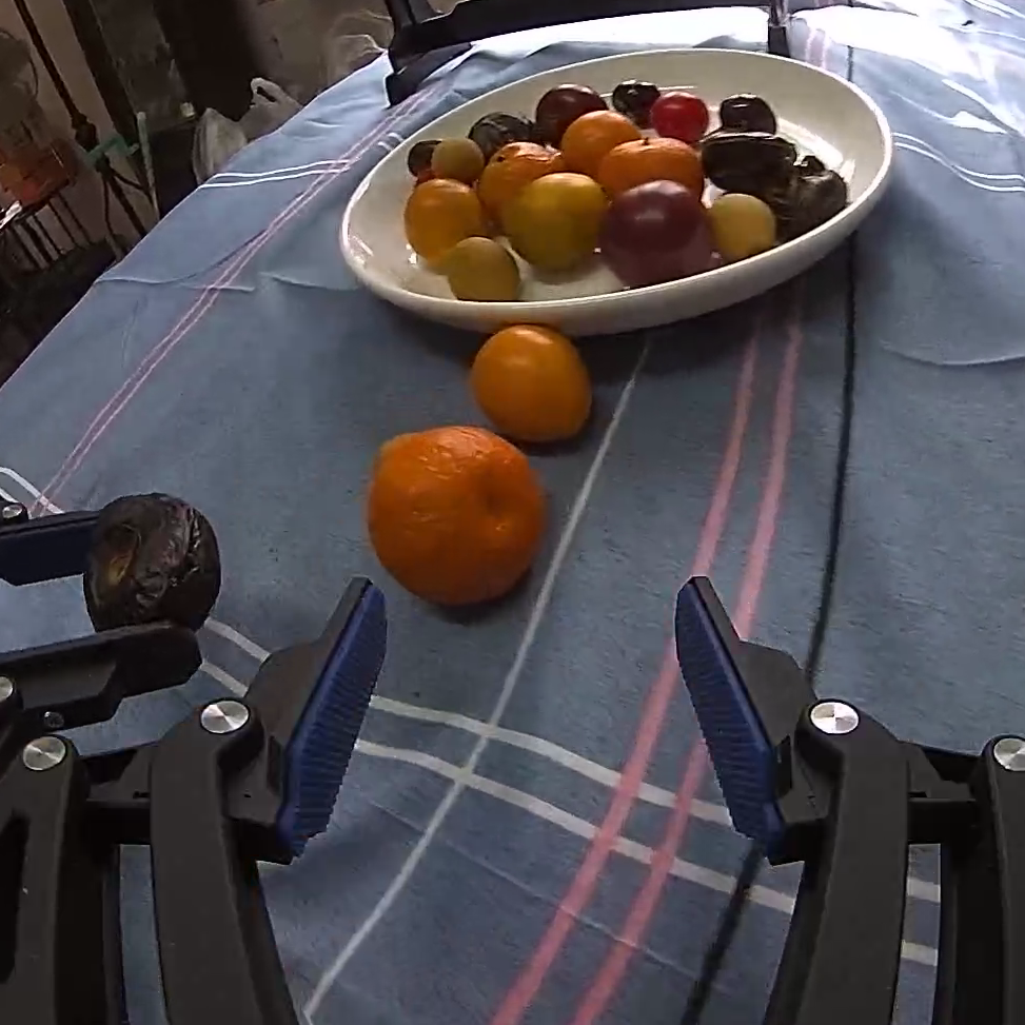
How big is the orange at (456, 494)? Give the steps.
True size ≈ 4.5 cm
Endpoints: (456, 427), (456, 605)
Size in the image = 605 − 427 = 178 px
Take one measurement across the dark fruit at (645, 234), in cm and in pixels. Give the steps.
True size ≈ 3.8 cm
Endpoints: (599, 246), (706, 219)
Size in the image = √((706 − 599)² + (246 − 219)²) = 110 px
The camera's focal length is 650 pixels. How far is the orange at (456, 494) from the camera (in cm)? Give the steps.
Distance from the camera = focal length × true size ÷ size in the image = 650 × 4.5 ÷ 178 = 16.4 cm
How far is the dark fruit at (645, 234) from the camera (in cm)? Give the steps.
Distance from the camera = focal length × true size ÷ size in the image = 650 × 3.8 ÷ 110 = 22.5 cm
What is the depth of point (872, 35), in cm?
40.1
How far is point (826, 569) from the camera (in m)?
0.149
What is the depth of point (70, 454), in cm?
29.1
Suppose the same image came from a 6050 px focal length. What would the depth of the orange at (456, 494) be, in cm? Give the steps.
Distance from the camera = focal length × true size ÷ size in the image = 6050 × 4.5 ÷ 178 = 152.9 cm
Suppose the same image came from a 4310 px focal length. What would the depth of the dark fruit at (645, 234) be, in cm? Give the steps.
Distance from the camera = focal length × true size ÷ size in the image = 4310 × 3.8 ÷ 110 = 148.9 cm
